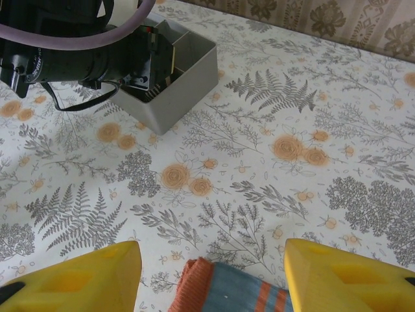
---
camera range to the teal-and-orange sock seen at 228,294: 28.2 cm
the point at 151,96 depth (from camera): 35.6 cm
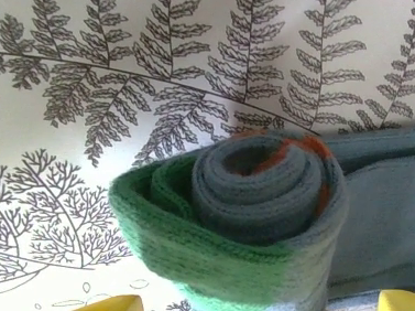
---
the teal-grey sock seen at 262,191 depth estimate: 9.0 cm
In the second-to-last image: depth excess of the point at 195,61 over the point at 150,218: 9.3 cm
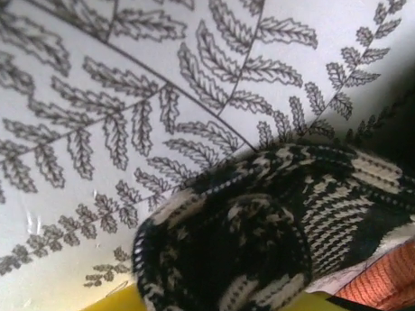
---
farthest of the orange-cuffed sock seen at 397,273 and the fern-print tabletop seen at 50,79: The orange-cuffed sock
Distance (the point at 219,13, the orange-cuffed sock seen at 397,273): 18.7 cm
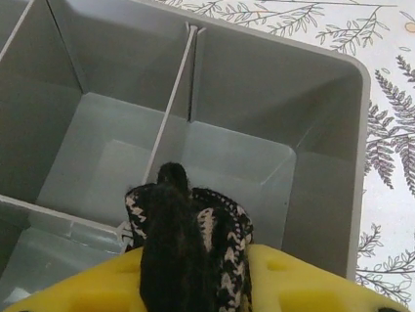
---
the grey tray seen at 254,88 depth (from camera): 15.9 cm
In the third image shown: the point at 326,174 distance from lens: 7.8 cm
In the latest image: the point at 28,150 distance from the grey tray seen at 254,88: 10.0 cm
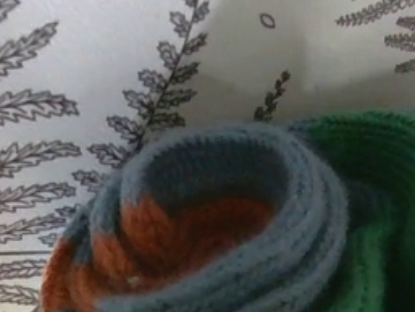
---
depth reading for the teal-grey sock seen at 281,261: 6.6 cm
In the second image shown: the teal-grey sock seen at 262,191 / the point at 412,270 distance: 11.7 cm
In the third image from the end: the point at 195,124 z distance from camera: 6.3 cm
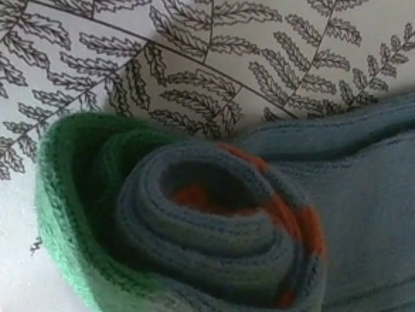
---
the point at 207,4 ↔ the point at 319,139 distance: 4.6 cm
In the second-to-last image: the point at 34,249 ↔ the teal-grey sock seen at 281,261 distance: 3.6 cm
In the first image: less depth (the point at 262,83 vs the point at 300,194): The point at 300,194
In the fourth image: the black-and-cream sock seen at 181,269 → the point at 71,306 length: 2.2 cm
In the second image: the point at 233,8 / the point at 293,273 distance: 6.2 cm
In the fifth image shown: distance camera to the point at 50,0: 6.8 cm
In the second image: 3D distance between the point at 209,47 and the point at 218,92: 1.2 cm
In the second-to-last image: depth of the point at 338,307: 6.8 cm
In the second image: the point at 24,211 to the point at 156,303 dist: 6.0 cm
